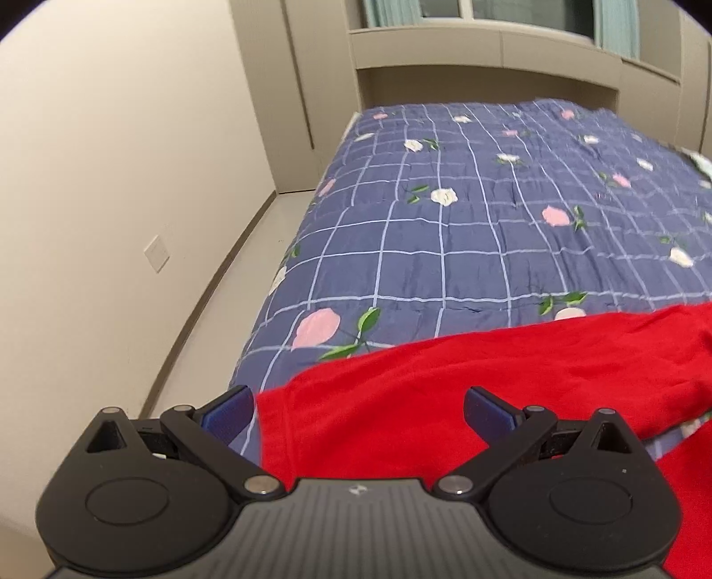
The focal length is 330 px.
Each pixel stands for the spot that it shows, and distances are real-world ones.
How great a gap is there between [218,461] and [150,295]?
1.046 m

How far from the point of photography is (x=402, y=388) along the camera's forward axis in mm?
223

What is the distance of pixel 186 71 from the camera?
34.55 inches

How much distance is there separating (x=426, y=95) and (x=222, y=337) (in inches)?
57.98

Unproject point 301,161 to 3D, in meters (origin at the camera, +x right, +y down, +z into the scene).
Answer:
(-0.302, -0.773, 1.576)

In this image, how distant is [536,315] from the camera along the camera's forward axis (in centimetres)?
27.2

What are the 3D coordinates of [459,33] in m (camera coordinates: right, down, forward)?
(0.431, -1.201, 1.012)

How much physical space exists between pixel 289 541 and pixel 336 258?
335 millimetres

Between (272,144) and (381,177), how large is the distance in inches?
50.82

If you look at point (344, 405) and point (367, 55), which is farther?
point (367, 55)

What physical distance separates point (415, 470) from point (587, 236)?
356 mm

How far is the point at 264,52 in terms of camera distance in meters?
1.160

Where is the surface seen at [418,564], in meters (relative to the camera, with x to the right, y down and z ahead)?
(0.009, 0.039, 0.039)

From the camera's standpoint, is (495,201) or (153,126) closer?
(495,201)

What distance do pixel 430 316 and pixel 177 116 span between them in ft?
3.855

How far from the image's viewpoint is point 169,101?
2.773 ft

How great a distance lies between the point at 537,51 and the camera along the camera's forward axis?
0.976 meters

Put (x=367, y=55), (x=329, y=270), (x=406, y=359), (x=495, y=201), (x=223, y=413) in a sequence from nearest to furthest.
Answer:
(x=223, y=413) < (x=406, y=359) < (x=329, y=270) < (x=495, y=201) < (x=367, y=55)

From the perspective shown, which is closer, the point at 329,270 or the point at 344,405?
the point at 344,405

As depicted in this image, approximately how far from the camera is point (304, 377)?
9.71 inches

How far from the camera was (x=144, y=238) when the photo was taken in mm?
855

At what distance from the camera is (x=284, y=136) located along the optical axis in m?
1.485

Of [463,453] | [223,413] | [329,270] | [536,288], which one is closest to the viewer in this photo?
[223,413]
